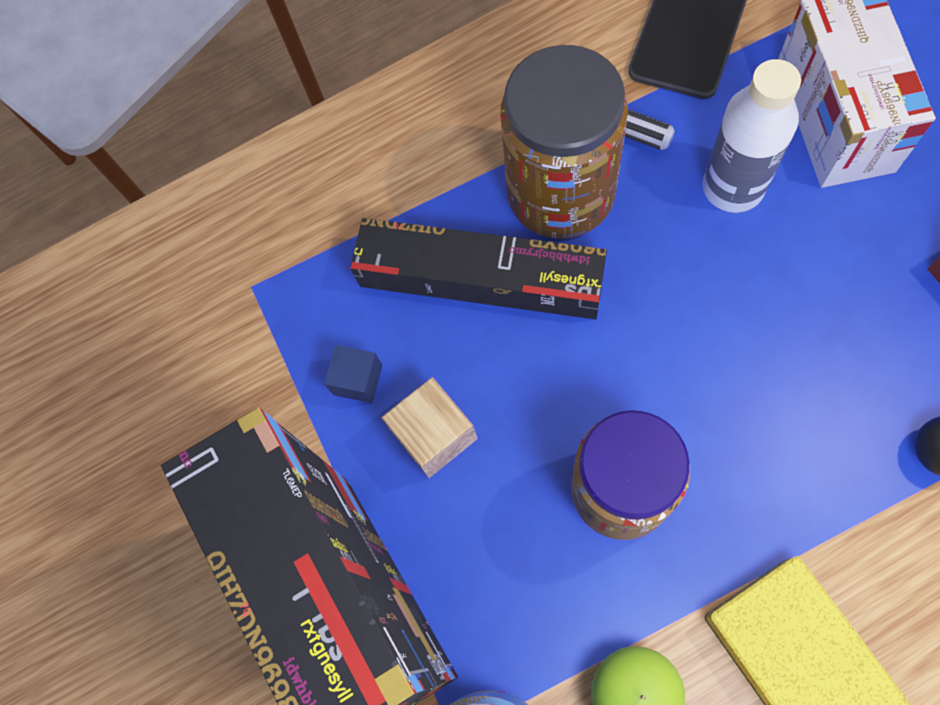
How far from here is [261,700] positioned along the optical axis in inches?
24.55

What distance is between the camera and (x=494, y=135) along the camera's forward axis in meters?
0.748

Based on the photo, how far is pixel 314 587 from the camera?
1.403ft

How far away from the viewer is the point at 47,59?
1.342 m

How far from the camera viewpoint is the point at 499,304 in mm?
695

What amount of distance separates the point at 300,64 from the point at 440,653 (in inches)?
49.32

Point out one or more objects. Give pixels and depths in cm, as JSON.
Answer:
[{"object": "block", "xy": [353, 374], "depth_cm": 65.9}, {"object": "box", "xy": [479, 268], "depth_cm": 66.8}]

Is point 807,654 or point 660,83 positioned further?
point 660,83

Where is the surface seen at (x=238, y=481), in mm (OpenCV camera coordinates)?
(-116, 64, 447)

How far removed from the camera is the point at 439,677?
20.58 inches

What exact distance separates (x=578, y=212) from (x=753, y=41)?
0.241 meters

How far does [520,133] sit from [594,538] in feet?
0.942

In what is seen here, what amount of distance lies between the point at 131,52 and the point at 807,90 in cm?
102.6

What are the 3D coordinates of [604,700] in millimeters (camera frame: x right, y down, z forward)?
(85, 219, 563)

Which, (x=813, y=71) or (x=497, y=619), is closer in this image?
(x=497, y=619)

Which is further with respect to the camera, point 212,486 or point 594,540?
point 594,540

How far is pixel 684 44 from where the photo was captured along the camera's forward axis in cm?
75.1

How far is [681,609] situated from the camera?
619 millimetres
